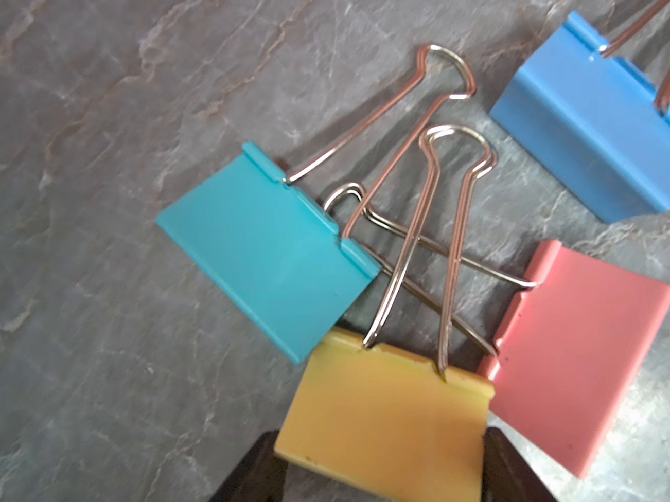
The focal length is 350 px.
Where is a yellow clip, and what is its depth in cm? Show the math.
Pixel: (385, 402)
Edge pixels: (299, 386), (482, 456)
Size in pixels = sqrt((482 - 299)^2 + (456 - 386)^2) = 196 px
Actual size: about 5.0 cm
Distance from the camera = focal length * actual size / size in pixels = 350 * 5.0 / 196 = 8.9 cm
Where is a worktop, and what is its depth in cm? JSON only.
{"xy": [50, 103], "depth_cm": 11.5}
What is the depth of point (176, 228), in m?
0.089
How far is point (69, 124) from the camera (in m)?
0.115
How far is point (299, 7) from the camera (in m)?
0.116
